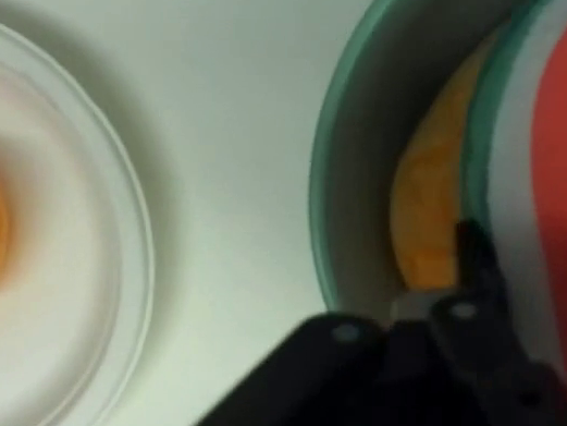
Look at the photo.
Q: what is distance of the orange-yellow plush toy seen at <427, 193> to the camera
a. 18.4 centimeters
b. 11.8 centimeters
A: a.
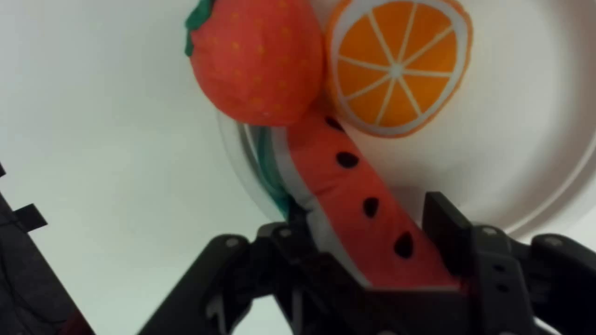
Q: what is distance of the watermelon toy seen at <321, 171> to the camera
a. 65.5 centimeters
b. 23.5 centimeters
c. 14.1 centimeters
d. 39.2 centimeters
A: c.
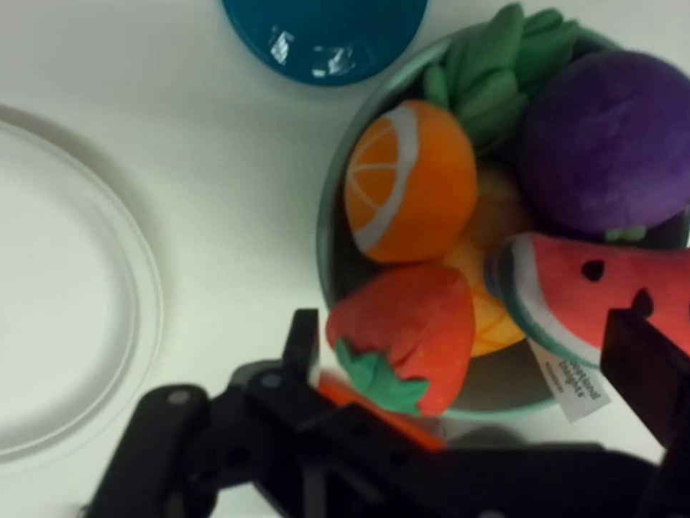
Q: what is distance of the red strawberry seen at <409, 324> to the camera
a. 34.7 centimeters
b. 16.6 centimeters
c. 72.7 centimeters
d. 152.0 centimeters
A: b.
